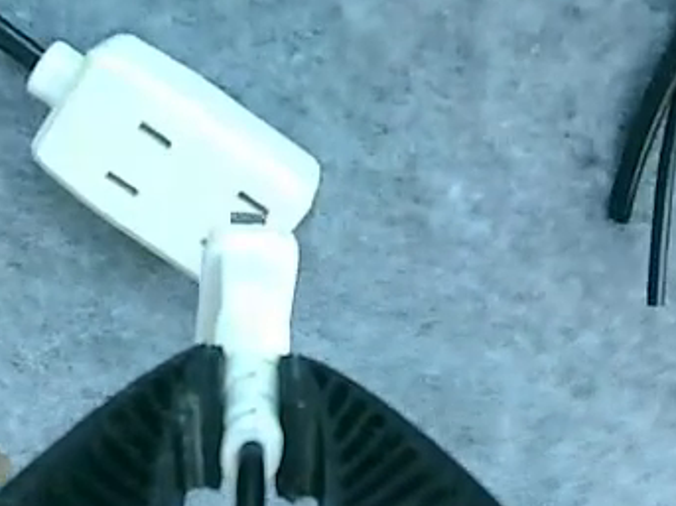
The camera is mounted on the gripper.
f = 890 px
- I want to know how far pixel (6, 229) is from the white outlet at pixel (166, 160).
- about 2 in
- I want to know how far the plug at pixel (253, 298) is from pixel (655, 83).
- about 4 in
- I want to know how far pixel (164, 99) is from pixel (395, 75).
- about 2 in
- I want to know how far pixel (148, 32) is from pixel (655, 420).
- about 6 in
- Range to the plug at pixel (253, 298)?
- about 5 in
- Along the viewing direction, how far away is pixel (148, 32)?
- about 7 in
